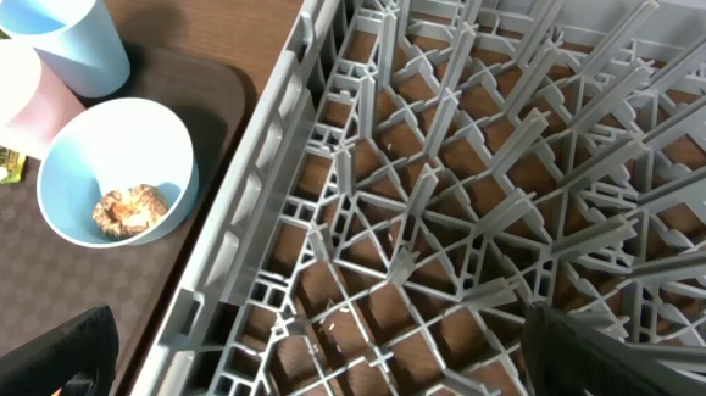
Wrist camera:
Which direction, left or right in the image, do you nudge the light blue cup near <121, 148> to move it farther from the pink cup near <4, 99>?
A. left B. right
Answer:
B
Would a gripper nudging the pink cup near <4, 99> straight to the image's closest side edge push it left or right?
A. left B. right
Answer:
A
